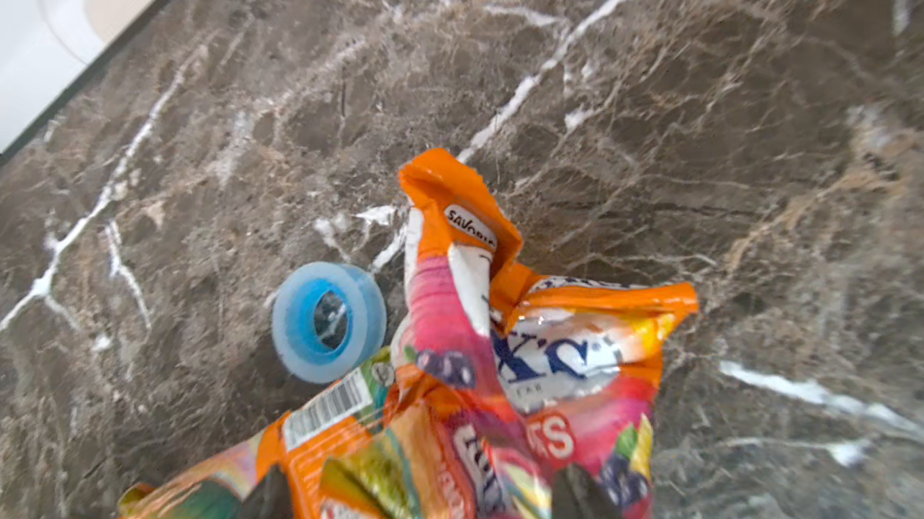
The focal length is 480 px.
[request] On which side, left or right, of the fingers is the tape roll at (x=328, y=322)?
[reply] Left.
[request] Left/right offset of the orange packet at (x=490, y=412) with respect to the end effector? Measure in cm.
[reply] Right 1.9 centimetres.
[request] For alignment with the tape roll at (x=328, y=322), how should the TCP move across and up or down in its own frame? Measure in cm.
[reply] Left 4.2 centimetres, then down 5.2 centimetres.
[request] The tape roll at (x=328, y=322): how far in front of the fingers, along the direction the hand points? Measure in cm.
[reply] ~11.6 centimetres.
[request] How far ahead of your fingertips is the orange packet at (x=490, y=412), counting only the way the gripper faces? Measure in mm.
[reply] ~34 millimetres.
